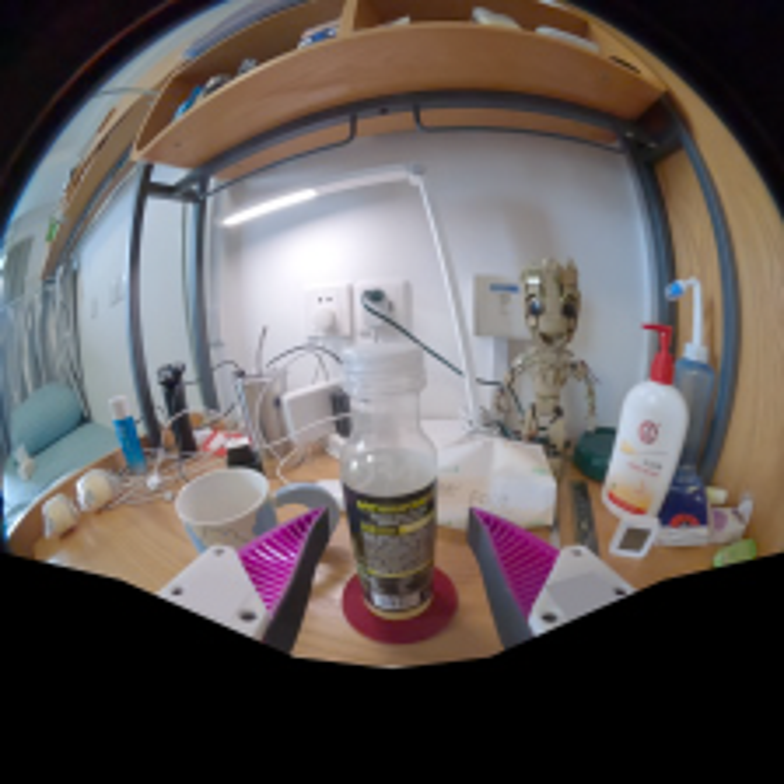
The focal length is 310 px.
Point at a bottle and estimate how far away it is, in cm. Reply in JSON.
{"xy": [386, 460], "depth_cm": 13.0}
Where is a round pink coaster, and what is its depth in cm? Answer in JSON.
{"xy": [442, 607], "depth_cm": 18.3}
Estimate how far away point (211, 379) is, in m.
0.575
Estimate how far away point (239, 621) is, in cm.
5.4
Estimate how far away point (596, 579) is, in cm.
6.5
